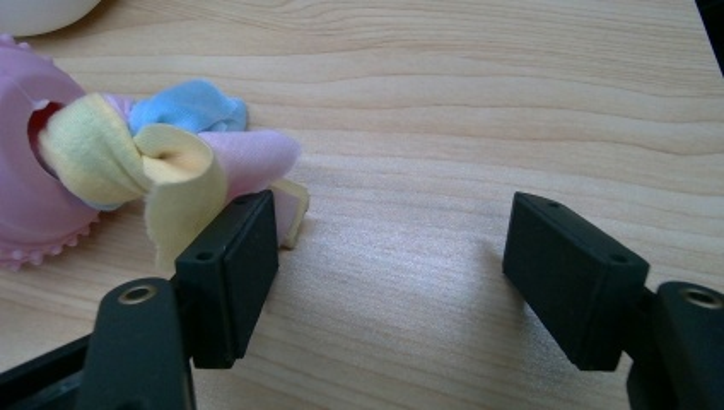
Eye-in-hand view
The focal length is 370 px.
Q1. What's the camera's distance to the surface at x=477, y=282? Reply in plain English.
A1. Somewhere near 10.3 cm.

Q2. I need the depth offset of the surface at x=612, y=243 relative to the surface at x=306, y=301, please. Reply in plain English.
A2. Looks like -3.1 cm.

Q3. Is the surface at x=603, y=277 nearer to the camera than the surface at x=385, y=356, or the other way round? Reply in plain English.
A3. The surface at x=603, y=277 is the nearer one.

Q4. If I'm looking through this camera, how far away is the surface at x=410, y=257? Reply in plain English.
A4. Approximately 10.7 cm.

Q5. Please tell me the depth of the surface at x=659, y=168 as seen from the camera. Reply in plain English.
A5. Its depth is about 12.0 cm.

